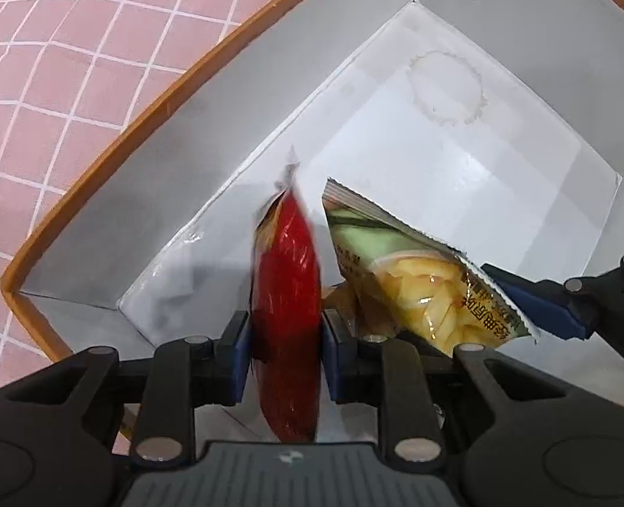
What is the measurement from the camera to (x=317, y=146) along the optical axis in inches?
9.83

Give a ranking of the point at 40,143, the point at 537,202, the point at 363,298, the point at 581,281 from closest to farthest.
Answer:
the point at 581,281 → the point at 363,298 → the point at 40,143 → the point at 537,202

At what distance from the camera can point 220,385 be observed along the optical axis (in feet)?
0.32

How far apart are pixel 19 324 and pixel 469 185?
0.28 metres

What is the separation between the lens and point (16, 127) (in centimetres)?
22.5

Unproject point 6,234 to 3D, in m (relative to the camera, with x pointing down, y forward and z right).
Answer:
(-0.008, 0.218, -0.182)

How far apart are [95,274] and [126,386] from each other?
0.322 feet

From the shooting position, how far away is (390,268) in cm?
16.5

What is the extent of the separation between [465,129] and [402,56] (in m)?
0.06

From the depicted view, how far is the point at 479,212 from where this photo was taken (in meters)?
0.25

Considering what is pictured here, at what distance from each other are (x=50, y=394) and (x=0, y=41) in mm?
297

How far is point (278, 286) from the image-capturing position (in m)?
0.13

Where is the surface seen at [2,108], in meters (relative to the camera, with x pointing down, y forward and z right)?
(-0.092, 0.226, -0.205)

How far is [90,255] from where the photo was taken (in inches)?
6.12

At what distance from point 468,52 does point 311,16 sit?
0.16m

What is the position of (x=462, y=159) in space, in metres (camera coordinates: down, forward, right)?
(-0.057, 0.259, 0.094)

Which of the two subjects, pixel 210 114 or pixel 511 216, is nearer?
pixel 210 114

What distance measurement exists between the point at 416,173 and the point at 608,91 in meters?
0.14

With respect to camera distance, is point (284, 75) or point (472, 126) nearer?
point (284, 75)

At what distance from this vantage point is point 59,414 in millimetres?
64

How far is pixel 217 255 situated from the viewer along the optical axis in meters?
0.23

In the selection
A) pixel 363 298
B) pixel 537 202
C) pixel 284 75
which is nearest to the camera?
pixel 363 298

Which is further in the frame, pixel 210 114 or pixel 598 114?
pixel 598 114
